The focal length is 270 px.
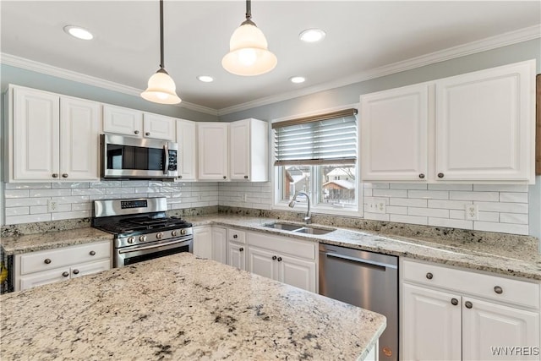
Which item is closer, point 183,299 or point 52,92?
point 183,299

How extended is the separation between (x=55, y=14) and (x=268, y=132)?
226 centimetres

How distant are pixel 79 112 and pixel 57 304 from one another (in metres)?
2.03

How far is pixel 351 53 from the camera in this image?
2244 mm

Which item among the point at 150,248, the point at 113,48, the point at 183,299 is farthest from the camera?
the point at 150,248

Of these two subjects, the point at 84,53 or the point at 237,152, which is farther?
the point at 237,152

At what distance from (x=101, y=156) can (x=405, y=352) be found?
3.01 m

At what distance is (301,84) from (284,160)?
92 cm

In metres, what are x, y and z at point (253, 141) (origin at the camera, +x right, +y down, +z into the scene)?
(-0.21, -0.48, 3.30)

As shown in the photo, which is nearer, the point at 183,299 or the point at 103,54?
the point at 183,299

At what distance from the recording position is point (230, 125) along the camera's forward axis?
348cm

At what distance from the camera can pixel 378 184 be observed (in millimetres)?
2582

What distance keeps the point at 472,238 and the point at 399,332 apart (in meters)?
0.92

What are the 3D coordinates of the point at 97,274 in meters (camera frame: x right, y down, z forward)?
(-0.87, 0.47, 1.36)

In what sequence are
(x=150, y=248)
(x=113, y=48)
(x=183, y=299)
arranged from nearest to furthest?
1. (x=183, y=299)
2. (x=113, y=48)
3. (x=150, y=248)

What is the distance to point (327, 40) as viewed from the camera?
203cm

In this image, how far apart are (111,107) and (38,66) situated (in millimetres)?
651

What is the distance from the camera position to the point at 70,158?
241 cm

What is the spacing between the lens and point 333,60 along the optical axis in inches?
93.3

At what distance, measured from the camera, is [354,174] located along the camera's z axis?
2832 mm

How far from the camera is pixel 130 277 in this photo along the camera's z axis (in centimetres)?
131

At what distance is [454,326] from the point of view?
1679 mm

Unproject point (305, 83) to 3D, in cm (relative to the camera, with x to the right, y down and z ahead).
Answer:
(38, -106, 292)
